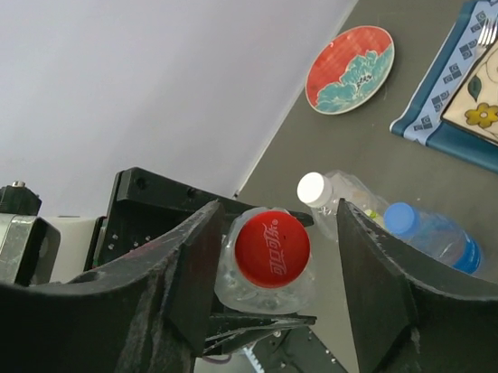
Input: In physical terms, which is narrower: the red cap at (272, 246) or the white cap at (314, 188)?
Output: The red cap
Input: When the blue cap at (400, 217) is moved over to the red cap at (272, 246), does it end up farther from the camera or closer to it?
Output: Closer
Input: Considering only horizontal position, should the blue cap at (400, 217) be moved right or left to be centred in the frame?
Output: Left
